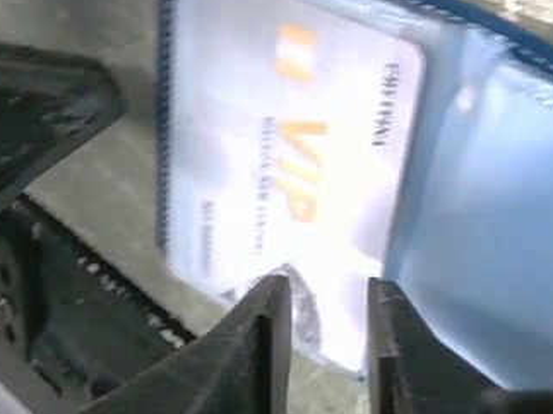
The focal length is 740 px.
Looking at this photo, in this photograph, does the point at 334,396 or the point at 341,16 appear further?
the point at 334,396

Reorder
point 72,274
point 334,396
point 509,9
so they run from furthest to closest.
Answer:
point 72,274
point 334,396
point 509,9

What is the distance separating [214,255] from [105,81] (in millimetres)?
51

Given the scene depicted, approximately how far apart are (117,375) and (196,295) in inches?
3.02

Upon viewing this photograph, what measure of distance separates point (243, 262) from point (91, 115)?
2.05 inches

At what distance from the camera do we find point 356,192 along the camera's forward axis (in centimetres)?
15.3

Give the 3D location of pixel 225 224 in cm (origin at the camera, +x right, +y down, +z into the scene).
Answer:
(-1.2, 0.4, 18.7)

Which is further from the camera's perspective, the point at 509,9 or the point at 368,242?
the point at 368,242

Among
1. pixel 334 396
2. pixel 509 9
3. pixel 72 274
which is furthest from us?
pixel 72 274

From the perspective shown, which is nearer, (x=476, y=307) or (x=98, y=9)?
(x=476, y=307)

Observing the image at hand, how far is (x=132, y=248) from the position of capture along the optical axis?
24.6cm

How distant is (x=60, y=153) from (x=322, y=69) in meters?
0.078

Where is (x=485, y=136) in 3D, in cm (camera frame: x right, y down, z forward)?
(3.7, -1.2, 12.6)

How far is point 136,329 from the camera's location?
0.871 ft

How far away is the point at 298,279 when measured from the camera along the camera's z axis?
0.583ft

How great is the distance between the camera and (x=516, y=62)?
0.121m

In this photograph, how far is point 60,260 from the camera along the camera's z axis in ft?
0.920

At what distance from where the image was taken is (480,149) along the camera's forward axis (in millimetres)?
128

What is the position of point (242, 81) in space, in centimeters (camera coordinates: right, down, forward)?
(-0.7, -2.7, 16.1)

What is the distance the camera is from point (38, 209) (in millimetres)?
283

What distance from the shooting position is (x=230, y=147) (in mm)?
173

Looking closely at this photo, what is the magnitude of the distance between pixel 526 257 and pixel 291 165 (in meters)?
0.055
